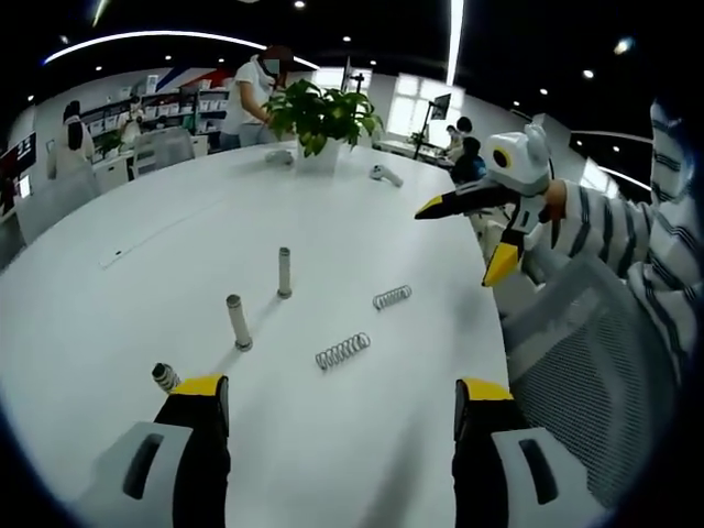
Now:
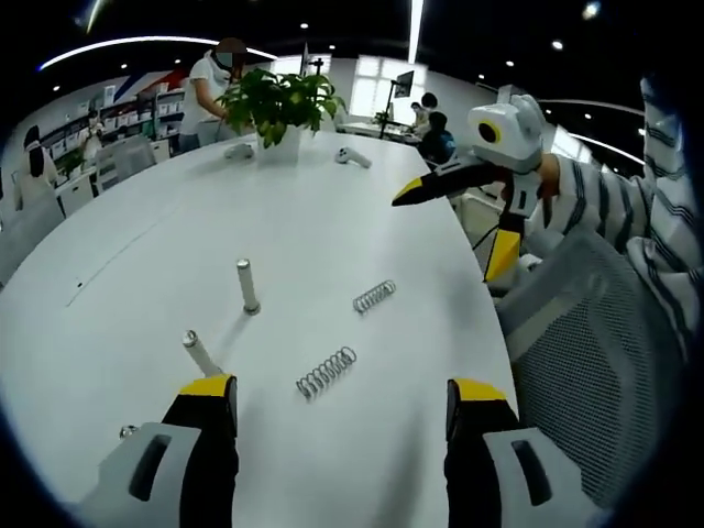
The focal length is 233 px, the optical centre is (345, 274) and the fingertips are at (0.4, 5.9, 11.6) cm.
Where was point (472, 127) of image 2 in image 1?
[488, 152]
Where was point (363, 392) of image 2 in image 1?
[373, 374]
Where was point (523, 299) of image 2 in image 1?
[527, 317]
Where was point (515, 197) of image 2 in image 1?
[519, 216]
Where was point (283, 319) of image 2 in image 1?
[310, 306]
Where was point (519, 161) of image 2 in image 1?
[526, 184]
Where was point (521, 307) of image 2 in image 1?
[525, 324]
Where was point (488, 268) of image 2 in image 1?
[487, 274]
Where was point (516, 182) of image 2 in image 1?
[522, 203]
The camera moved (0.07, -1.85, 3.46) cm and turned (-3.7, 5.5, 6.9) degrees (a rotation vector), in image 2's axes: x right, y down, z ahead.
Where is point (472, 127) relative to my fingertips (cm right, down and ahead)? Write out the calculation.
In image 1: (488, 152)
Lens distortion: too large to triangulate
Depth ~ 18.3 cm
Right of the camera ~ 13.4 cm
Down from the camera ~ -15.6 cm
Offset = (right, down, depth) - fingertips = (13.4, -15.6, 18.3) - (0.4, 5.9, 11.6) = (13.0, -21.5, 6.7) cm
Between the fingers? no
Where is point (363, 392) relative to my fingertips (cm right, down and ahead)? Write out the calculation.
In image 1: (373, 374)
Lens distortion: too large to triangulate
Depth ~ 16.6 cm
Right of the camera ~ 1.4 cm
Down from the camera ~ 9.2 cm
Offset = (right, down, depth) - fingertips = (1.4, 9.2, 16.6) - (0.4, 5.9, 11.6) = (1.0, 3.3, 5.0) cm
Between the fingers? no
